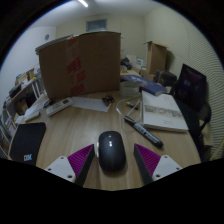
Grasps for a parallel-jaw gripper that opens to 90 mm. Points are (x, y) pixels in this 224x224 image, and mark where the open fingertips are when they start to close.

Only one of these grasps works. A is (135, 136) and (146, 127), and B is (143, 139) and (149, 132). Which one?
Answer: B

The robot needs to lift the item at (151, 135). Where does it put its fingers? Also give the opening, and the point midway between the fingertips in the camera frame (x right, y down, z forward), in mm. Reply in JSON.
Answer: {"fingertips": [[134, 116], [134, 137]], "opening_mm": 84, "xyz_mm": [66, 42, 252]}

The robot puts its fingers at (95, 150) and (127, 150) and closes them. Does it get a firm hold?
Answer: Yes

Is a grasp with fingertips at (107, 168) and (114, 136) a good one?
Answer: No

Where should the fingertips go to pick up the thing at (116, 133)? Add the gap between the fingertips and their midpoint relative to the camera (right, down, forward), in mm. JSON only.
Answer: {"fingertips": [[94, 153], [128, 150]], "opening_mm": 80, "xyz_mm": [-2, 92, 183]}

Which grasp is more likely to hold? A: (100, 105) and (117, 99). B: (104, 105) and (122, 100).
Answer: A

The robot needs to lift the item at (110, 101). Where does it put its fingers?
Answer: [[99, 104], [116, 98]]

